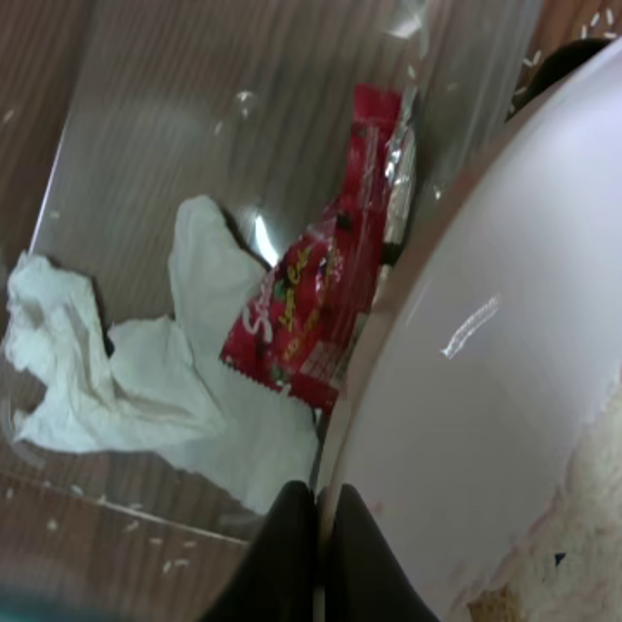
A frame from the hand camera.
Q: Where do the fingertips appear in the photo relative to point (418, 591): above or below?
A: above
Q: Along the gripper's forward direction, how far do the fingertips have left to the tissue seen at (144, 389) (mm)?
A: 145 mm
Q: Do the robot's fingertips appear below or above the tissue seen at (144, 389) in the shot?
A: below
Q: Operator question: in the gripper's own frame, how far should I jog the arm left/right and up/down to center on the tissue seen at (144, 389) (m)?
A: 0.081 m left / 0.069 m down
